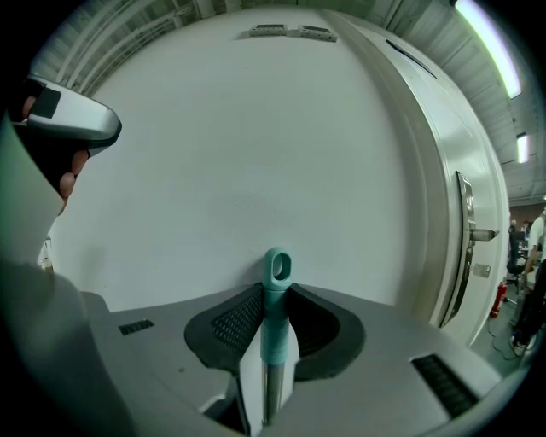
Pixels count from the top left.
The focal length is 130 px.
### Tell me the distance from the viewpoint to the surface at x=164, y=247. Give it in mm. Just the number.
115

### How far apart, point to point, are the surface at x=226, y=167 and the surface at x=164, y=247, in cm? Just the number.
11.1

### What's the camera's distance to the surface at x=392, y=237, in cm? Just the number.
11.2

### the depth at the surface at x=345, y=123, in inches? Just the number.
4.6

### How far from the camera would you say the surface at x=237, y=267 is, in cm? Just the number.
11.3

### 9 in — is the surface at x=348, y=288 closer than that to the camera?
Yes.

